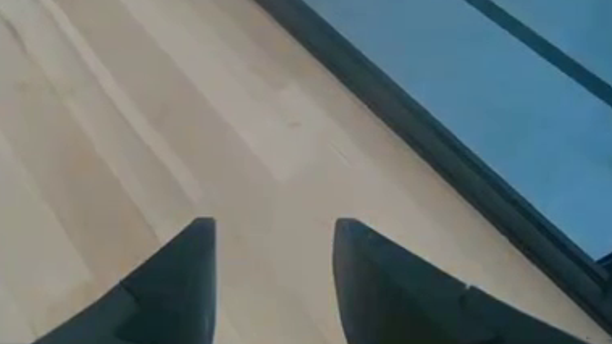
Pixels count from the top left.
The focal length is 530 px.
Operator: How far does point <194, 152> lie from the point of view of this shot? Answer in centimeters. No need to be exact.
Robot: It's about 38 cm away.
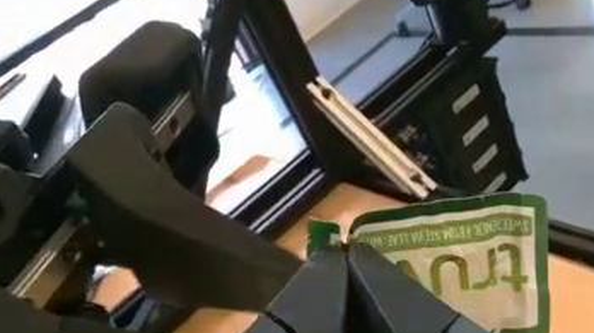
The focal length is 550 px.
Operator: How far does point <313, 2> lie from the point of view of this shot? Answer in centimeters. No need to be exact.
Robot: It's about 351 cm away.
